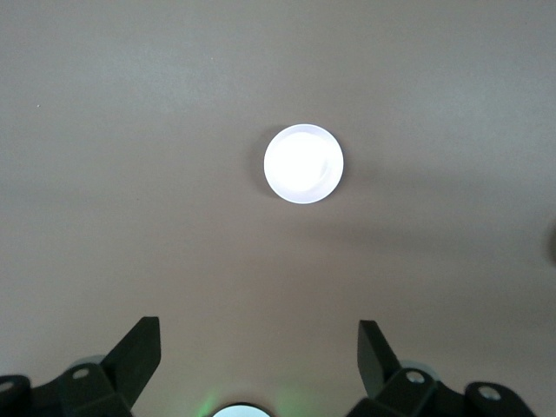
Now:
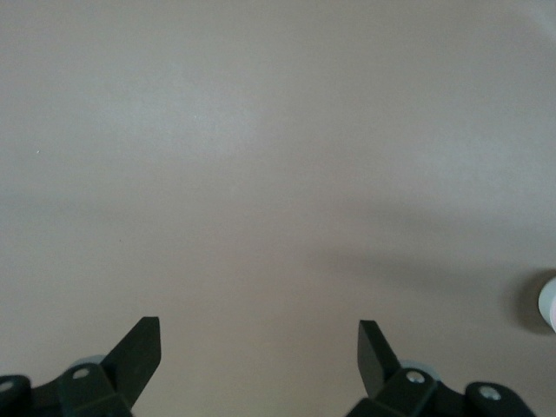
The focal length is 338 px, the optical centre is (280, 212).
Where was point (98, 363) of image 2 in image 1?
on the gripper
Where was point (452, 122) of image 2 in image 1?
[491, 54]
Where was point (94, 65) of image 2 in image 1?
[93, 0]
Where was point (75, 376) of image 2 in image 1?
on the gripper
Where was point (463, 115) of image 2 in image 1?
[504, 47]
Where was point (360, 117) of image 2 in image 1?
[393, 53]
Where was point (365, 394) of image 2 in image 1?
on the gripper
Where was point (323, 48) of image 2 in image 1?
out of view
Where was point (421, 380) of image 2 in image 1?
on the gripper
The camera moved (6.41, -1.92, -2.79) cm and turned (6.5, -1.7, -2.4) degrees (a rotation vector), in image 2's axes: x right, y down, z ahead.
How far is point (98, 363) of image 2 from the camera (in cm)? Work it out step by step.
Same point in image 1: it moves with the camera, so can't triangulate
Estimated depth ≈ 11.5 cm
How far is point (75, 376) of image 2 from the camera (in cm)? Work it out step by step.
Same point in image 1: it moves with the camera, so can't triangulate
Estimated depth ≈ 10.4 cm
